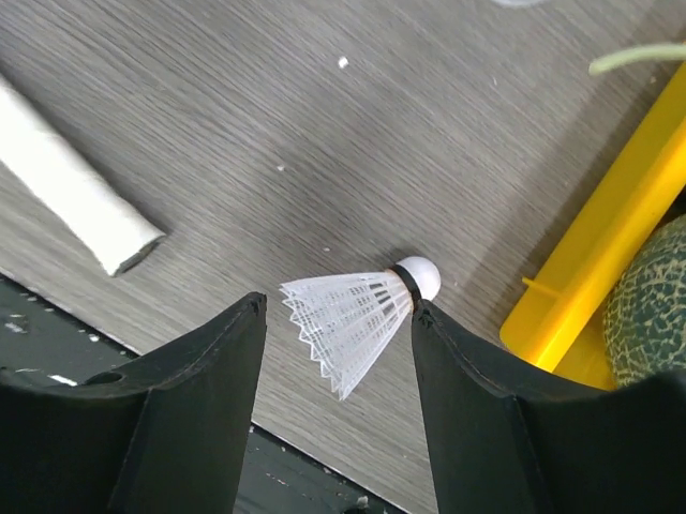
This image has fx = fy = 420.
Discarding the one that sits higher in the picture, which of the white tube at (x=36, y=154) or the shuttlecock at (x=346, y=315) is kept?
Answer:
The shuttlecock.
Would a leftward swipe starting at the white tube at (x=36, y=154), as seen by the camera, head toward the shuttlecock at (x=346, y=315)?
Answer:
No.
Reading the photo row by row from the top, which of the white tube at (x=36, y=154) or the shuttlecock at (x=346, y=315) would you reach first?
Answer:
The white tube.
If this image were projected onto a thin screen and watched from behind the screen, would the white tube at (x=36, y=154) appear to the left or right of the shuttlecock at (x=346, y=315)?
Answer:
Right.
